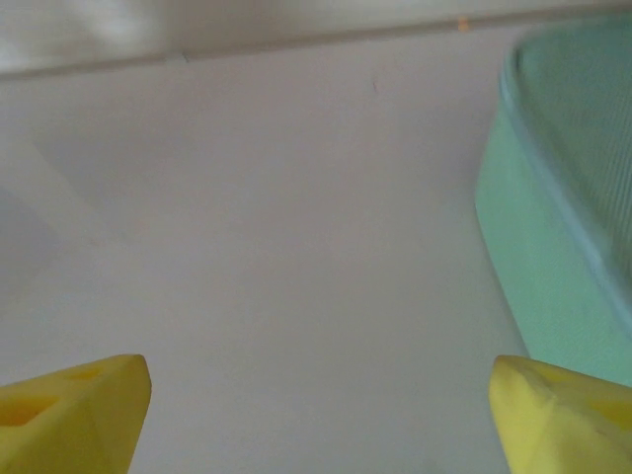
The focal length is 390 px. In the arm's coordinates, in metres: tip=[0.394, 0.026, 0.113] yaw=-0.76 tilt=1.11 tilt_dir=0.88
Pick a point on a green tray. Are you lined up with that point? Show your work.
Green tray: at (553, 227)
Where the gripper would land if lowered straight down: (348, 444)
Error right in the image: about 0.084 m
Error up in the image: about 0.062 m
Image right, in the arm's axes = (cos(yaw), sin(yaw)) = (cos(-0.76), sin(-0.76)) = (0.725, -0.689)
Image up, in the arm's axes = (-sin(yaw), cos(yaw)) = (0.689, 0.725)
Move = error right * image right + error up * image up = 0.084 * (0.725, -0.689) + 0.062 * (0.689, 0.725) = (0.104, -0.013) m
Target = tip + move = (0.394, 0.026) + (0.104, -0.013) = (0.498, 0.013) m
Distance to move = sqrt(0.104^2 + (-0.013)^2) = 0.105 m
Lined up (within 0.02 m)? 0.105 >= 0.02, so no
